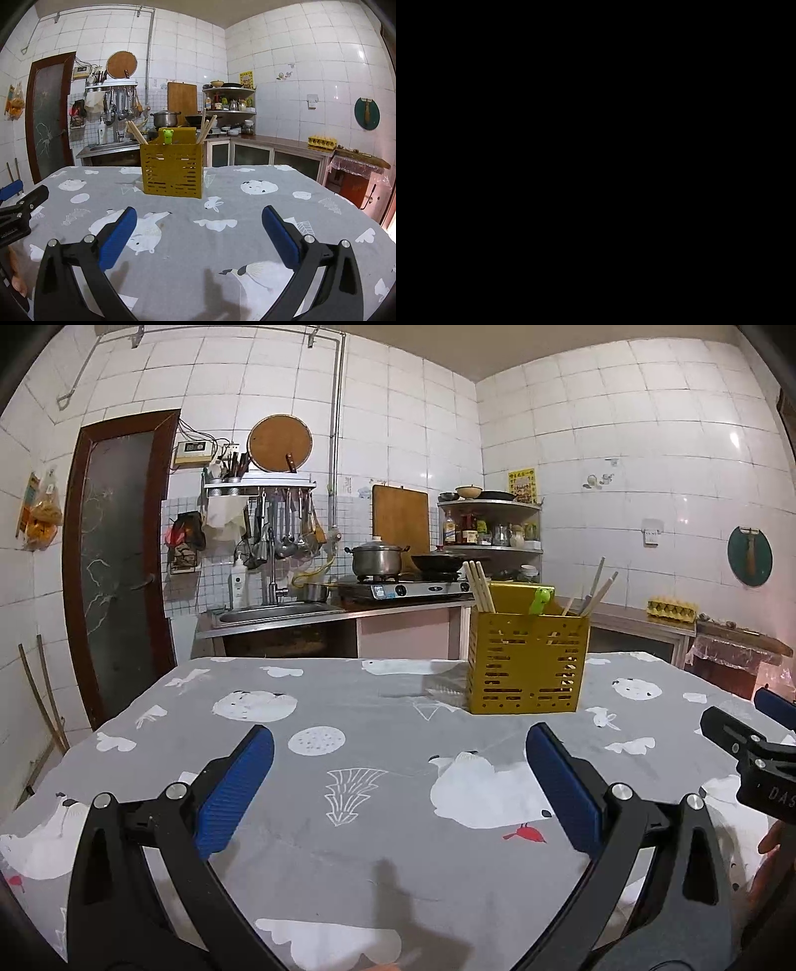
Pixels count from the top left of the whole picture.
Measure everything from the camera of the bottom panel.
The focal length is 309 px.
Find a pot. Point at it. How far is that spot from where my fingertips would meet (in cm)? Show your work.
Where the fingertips would meet: pixel (398, 722), depth ≈ 13.1 cm
Pot: pixel (376, 561), depth ≈ 141.9 cm
Ahead = object depth − fingertip depth = 141.9 − 13.1 = 128.8 cm
Right of the fingertips ≈ -10.3 cm
Down from the fingertips ≈ -41.3 cm
Distance = √(ahead² + right² + down²) = √(128.8² + (-10.3)² + (-41.3)²) = 135.7 cm
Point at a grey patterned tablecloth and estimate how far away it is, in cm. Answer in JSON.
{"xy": [349, 723], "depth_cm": 35.1}
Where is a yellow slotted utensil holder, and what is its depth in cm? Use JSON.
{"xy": [526, 664], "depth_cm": 35.7}
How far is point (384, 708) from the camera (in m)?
0.390
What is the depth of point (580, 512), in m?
1.659
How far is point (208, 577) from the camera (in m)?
1.312
